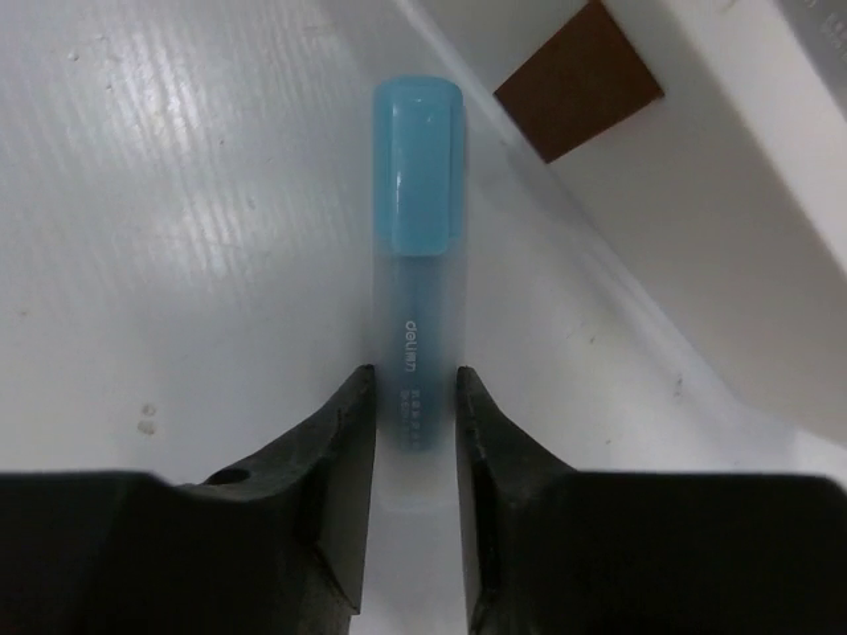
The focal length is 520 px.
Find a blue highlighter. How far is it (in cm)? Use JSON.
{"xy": [418, 111], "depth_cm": 11.8}
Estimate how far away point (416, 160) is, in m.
0.119
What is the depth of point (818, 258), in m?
0.084
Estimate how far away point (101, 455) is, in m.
0.142
